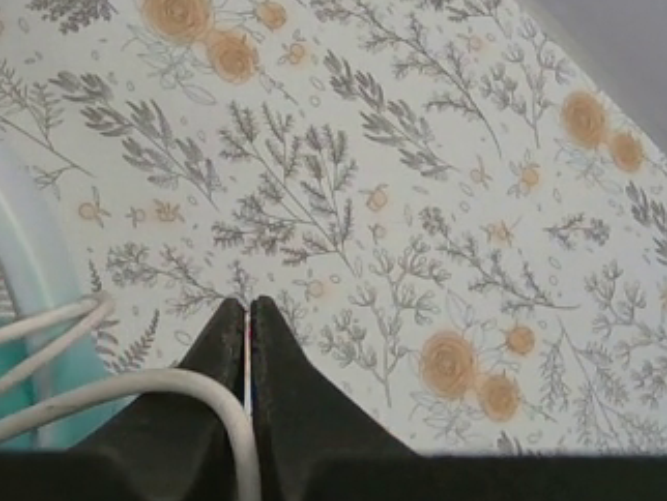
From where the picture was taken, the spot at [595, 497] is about 3.4cm away.
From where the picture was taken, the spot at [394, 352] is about 48.4cm away.
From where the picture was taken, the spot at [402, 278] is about 49.3cm away.
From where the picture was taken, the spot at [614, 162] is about 58.0cm away.
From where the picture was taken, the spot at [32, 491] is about 3.2cm away.
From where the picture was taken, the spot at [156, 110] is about 43.6cm away.
